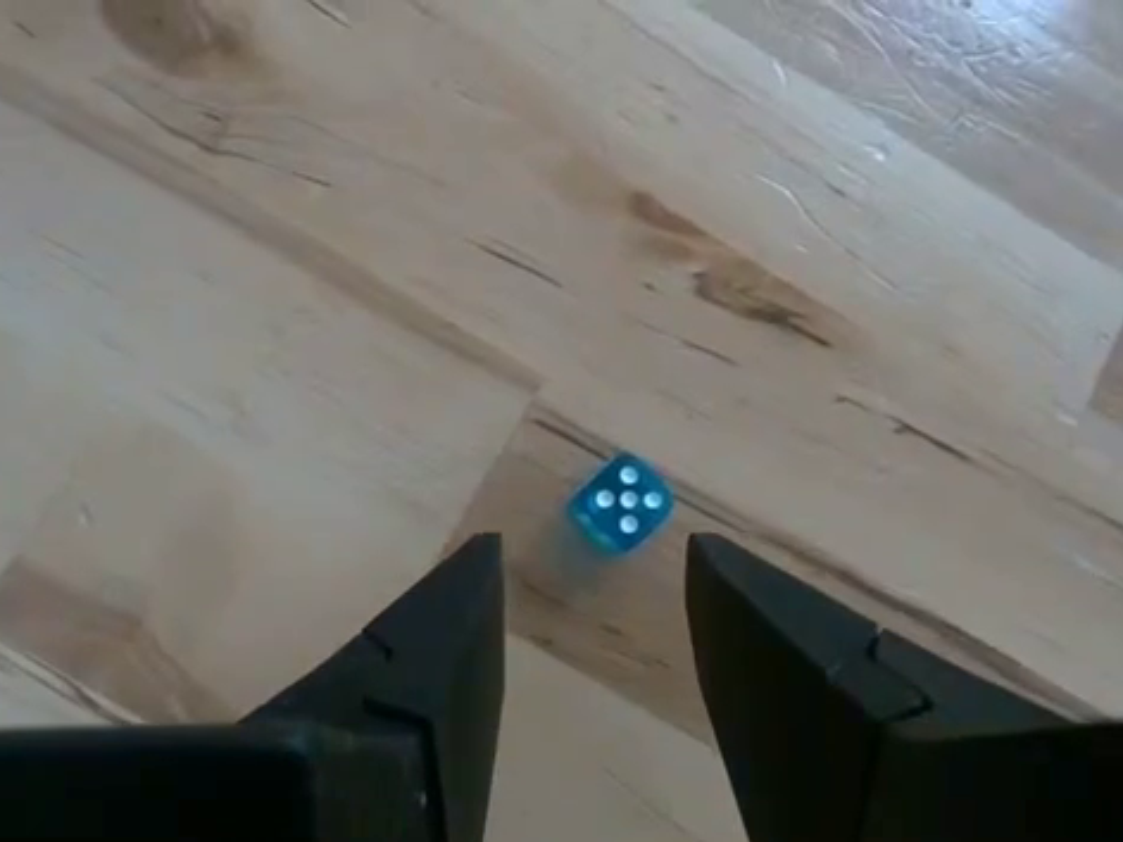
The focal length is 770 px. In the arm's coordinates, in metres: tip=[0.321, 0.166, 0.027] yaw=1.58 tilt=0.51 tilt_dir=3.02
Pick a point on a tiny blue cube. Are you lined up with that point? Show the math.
Tiny blue cube: pixel (624, 500)
Spot straight below the gripper: (578, 549)
Gap right in the picture ~ 0.006 m
Gap up in the picture ~ 0.009 m
Picture right, in the arm's axes = (cos(yaw), sin(yaw)) = (cos(1.58), sin(1.58)) = (-0.009, 1.000)
Picture up, in the arm's axes = (-sin(yaw), cos(yaw)) = (-1.000, -0.009)
Move = gap right * picture right + gap up * picture up = 0.006 * (-0.009, 1.000) + 0.009 * (-1.000, -0.009) = (-0.009, 0.006) m
New position = tip + move = (0.321, 0.166) + (-0.009, 0.006) = (0.312, 0.172) m
Length of the move = sqrt((-0.009)**2 + 0.006**2) = 0.011 m
Lined up (within 0.02 m)? 0.011 < 0.02, so yes
